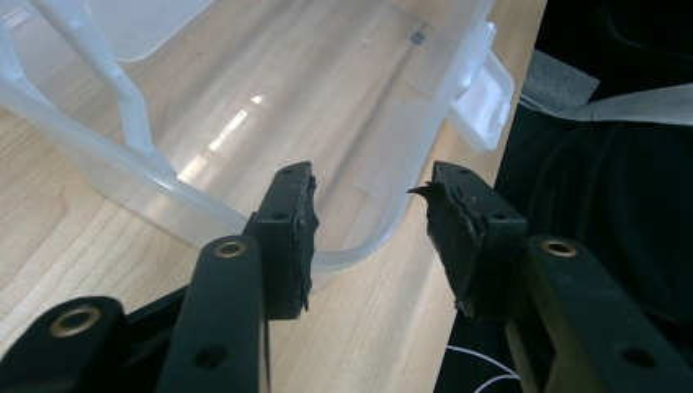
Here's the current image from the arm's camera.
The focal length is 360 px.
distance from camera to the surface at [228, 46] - 0.292 m
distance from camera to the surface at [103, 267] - 0.203 m
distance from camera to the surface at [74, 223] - 0.209 m
